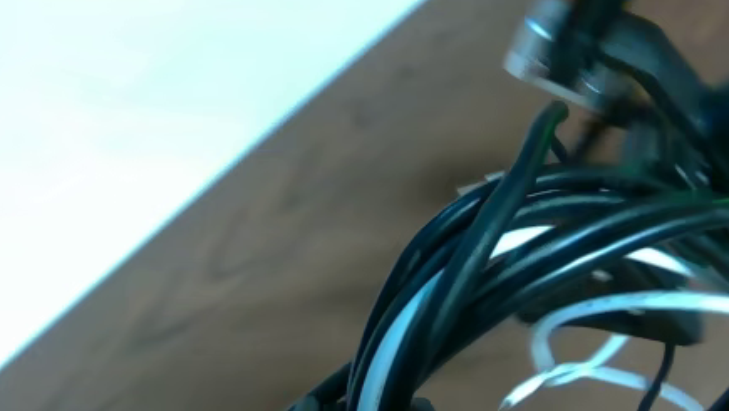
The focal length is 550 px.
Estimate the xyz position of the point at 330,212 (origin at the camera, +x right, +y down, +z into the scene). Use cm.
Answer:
(-3.4, 0.7, 55.9)

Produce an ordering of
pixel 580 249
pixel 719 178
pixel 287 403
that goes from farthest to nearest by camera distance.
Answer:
pixel 287 403
pixel 719 178
pixel 580 249

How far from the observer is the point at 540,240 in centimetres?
9.6

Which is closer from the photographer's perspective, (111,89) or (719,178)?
(719,178)

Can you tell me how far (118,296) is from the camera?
21.53 inches

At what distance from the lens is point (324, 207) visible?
56.6cm

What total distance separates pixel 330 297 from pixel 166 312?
0.164 meters

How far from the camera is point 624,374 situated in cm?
38.3

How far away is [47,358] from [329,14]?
18.86 inches

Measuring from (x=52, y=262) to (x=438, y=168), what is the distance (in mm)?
391

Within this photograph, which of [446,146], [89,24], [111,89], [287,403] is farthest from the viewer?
[446,146]

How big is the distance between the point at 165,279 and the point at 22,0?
26.9 centimetres

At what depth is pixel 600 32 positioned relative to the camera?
214mm

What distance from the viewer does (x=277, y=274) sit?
1.719ft

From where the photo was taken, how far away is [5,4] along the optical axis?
16.41 inches

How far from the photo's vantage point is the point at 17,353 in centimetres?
52.7

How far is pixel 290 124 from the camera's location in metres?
0.661

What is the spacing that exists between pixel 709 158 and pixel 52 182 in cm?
50.3

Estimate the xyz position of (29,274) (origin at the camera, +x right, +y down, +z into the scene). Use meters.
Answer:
(-0.317, 0.065, 0.510)

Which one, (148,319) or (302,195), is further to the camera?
(302,195)

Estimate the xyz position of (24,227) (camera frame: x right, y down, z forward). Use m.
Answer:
(-0.307, 0.020, 0.489)

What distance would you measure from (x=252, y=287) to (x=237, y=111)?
0.685 feet

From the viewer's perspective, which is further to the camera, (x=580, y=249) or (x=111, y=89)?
(x=111, y=89)
